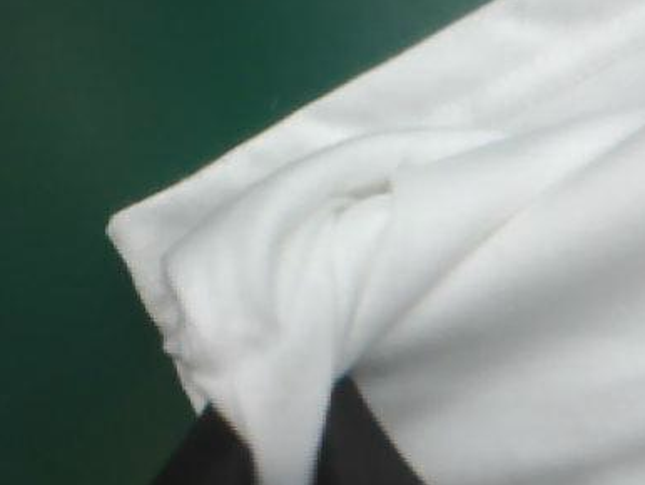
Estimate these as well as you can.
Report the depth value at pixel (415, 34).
about 160 mm
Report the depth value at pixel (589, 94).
about 146 mm
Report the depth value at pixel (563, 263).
about 136 mm
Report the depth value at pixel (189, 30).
about 172 mm
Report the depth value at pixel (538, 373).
about 137 mm
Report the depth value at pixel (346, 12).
about 163 mm
